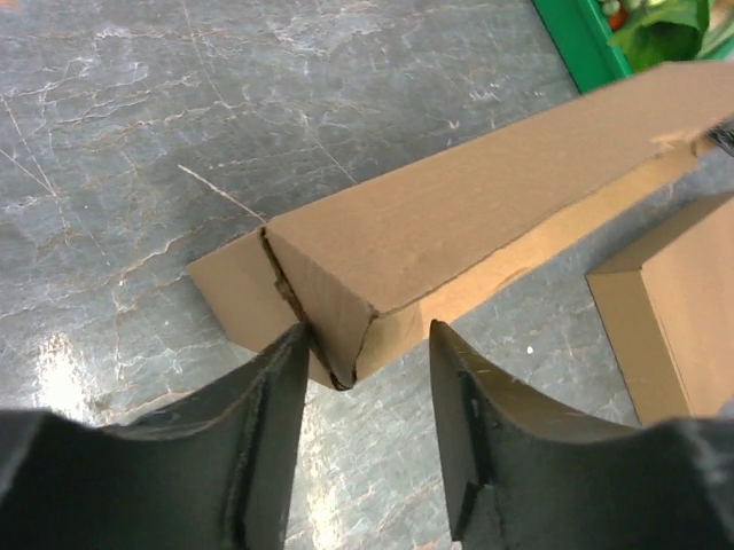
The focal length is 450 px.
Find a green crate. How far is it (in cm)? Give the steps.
Pixel: (577, 25)
Edges: (558, 49), (607, 25)
Size in the image = √((607 − 558)² + (49 − 25)²) = 55 px
Actual size ≈ 5.8 cm
Distance = focal length × actual size ÷ size in the image = 450 × 5.8 ÷ 55 = 47.5 cm
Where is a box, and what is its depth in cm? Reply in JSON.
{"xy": [411, 246], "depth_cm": 14.4}
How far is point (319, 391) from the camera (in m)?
0.335
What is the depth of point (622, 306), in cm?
45.3
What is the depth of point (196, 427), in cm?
6.6
